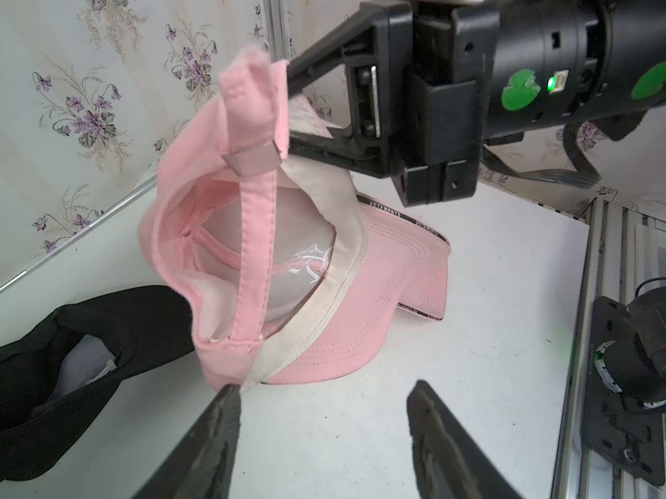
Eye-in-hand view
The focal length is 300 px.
Is the silver metal buckle located at (x=253, y=160) rightward of where the gripper currently is? Answer: nope
Looking down the gripper's axis, how far ahead of the tips is the silver metal buckle located at (x=253, y=160), in centimeters? Tell me briefly. Answer: Something like 4.6 cm.
How far is the silver metal buckle located at (x=253, y=160) from the tool's pointing line, up or down, in the wrist camera image, in centimeters? Tell me briefly. Answer: Go 5.8 cm up.
